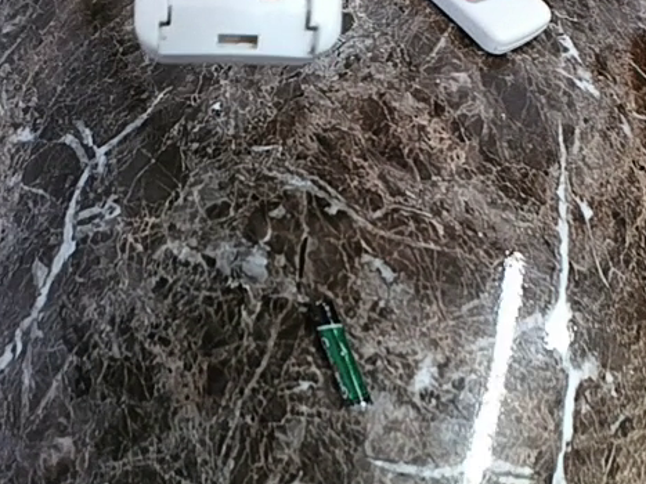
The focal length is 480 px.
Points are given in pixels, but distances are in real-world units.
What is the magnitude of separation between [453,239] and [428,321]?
1.45 inches

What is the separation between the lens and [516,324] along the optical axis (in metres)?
0.188

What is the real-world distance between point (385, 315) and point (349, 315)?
0.047 feet

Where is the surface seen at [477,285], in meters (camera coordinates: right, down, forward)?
(0.065, 0.017, 0.192)

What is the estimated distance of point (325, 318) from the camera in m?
0.180

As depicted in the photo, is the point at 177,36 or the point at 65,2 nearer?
the point at 177,36

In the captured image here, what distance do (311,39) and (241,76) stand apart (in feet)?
0.491

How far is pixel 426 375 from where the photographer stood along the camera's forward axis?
0.180 metres

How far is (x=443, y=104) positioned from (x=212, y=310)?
0.465 feet

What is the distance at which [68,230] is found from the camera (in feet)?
0.616

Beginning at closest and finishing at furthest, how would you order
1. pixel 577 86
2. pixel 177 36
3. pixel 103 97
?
pixel 177 36, pixel 103 97, pixel 577 86

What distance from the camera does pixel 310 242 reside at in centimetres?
19.3

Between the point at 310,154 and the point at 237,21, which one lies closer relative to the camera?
the point at 237,21

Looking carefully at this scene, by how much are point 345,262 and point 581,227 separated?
0.381 feet

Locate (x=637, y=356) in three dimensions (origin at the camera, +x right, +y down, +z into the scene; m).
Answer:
(0.150, 0.050, 0.188)

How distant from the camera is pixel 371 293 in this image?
18.8cm

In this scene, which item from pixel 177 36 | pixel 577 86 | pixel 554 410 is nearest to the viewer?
pixel 177 36

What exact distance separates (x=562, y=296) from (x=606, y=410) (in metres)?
0.056

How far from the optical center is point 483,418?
0.577 ft

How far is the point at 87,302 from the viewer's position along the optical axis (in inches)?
7.05

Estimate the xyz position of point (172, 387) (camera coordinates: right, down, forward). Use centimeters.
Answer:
(-5.8, 5.6, 17.2)

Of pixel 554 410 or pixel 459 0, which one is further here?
pixel 459 0

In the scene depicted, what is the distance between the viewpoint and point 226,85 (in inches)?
8.39
